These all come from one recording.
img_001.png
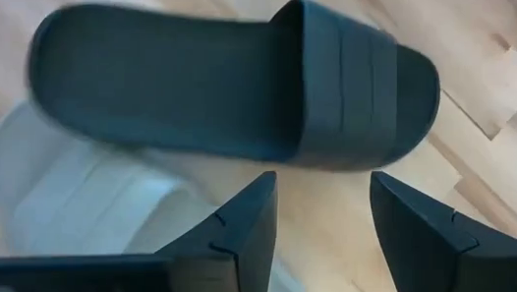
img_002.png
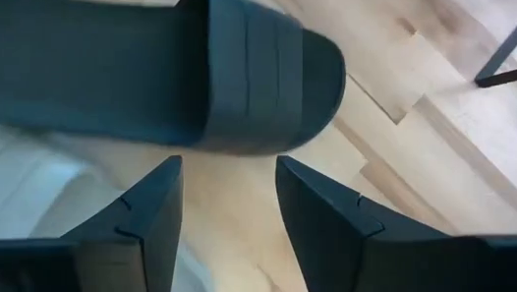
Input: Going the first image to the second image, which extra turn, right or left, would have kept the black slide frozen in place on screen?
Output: Left
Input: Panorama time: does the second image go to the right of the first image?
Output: Yes
